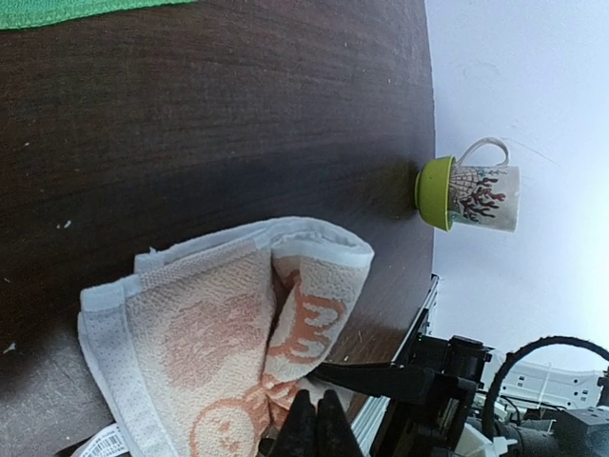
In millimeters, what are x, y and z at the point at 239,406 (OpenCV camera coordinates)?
(-38, 87, 148)

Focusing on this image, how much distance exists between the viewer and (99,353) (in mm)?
90

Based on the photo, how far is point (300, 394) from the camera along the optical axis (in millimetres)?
87

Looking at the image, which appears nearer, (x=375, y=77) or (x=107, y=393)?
(x=107, y=393)

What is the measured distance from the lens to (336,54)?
0.220 metres

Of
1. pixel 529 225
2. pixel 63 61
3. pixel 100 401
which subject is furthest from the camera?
pixel 529 225

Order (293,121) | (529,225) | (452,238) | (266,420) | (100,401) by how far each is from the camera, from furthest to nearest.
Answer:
(452,238) > (529,225) > (293,121) > (266,420) > (100,401)

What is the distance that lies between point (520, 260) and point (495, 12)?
1.669ft

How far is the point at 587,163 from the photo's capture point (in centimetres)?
44.5

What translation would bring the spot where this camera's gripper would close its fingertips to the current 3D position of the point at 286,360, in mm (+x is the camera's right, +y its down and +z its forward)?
(-14, 9, 61)

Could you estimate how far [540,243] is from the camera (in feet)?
1.788

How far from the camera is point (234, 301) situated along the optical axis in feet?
0.457

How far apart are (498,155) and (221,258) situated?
598 millimetres

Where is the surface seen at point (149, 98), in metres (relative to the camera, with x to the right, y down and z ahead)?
(-0.064, -0.055, 0.107)

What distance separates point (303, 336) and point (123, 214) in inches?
3.90

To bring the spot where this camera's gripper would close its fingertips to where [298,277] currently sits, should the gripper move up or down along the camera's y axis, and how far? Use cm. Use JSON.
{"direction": "up", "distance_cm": 3.5}

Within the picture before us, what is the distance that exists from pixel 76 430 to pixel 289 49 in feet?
0.742

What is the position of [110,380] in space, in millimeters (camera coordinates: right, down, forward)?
(-73, 51, 92)

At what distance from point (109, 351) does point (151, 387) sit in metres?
0.025

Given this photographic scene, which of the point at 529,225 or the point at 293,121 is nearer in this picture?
the point at 293,121

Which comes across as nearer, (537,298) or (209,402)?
(209,402)

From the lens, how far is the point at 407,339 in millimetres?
521

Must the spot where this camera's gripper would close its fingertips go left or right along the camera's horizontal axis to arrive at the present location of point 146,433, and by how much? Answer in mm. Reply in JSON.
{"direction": "left", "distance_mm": 70}

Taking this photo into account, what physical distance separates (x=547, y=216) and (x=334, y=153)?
0.538 metres

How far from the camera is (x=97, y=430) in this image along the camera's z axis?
0.096 m

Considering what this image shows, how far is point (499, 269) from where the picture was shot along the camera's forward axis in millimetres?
612

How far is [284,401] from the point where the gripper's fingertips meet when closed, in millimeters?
78
